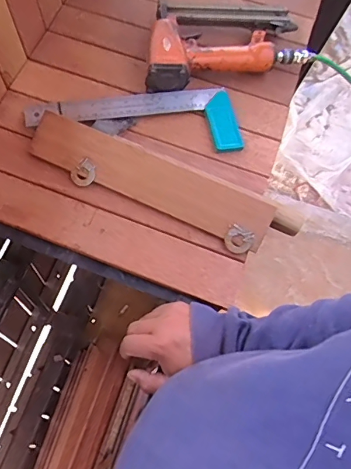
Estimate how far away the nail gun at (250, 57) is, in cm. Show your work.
Endpoints: (148, 48), (314, 54)
True size ≈ 25.8 cm
Apparent size = sqrt((314 - 148)^2 + (54 - 48)^2) = 166 px
Focal length ≈ 440 px
Depth = focal length * true size / apparent size = 440 * 25.8 / 166 = 68.4 cm
